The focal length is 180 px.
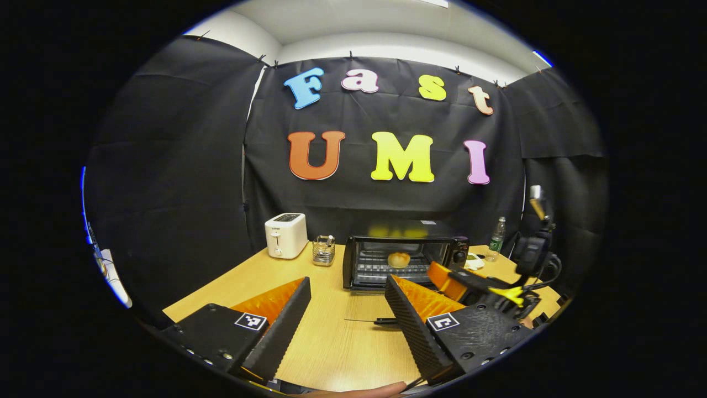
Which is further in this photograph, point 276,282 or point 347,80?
point 347,80

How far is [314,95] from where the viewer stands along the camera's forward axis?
0.84 metres

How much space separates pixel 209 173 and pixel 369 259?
828 mm

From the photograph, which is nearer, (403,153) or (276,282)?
(276,282)

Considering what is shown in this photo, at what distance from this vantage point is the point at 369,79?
2.686 ft

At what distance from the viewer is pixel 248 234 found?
90.1 cm

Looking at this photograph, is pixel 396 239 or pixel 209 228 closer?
pixel 396 239

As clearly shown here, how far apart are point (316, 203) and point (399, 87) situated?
3.019 ft

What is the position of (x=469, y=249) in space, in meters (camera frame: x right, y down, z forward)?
(0.567, 0.254, 0.675)

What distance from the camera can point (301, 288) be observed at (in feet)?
0.40

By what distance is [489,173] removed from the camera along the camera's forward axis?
2.583 ft

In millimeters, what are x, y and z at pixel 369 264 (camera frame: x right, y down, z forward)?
(60, 224, 530)

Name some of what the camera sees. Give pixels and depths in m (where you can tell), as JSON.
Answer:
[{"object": "wooden table", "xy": [331, 354]}, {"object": "electric oven", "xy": [406, 257], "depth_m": 0.493}]

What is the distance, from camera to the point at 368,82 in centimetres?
82.1

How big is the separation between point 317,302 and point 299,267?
204 millimetres

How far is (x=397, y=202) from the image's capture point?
34.41 inches

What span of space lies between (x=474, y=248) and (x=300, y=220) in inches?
32.46

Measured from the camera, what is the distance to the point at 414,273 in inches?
18.26
